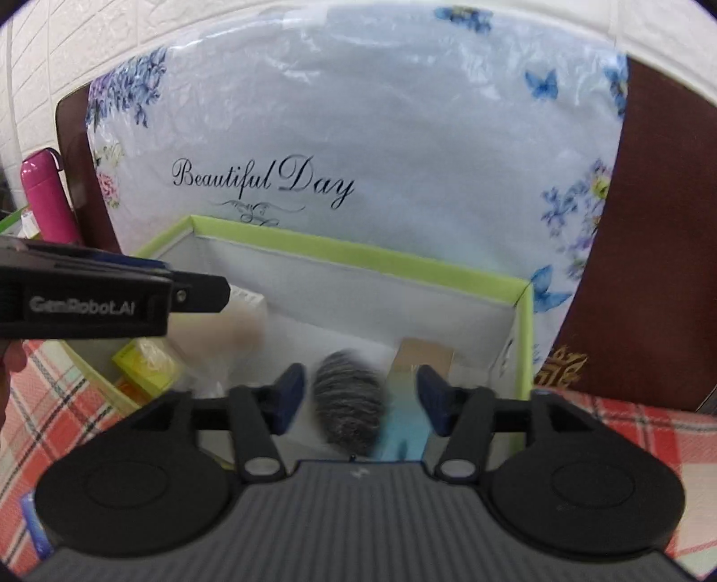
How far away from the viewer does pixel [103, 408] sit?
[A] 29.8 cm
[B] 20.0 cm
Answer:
[B]
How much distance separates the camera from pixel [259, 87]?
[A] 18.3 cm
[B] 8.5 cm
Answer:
[A]
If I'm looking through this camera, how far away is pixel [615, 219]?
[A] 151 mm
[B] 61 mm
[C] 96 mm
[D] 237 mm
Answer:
[A]
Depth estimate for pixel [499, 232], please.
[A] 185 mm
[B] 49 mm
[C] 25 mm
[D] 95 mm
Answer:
[A]
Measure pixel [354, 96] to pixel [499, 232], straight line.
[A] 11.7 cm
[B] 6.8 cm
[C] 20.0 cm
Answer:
[A]
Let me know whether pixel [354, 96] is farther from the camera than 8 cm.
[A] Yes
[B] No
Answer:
[A]
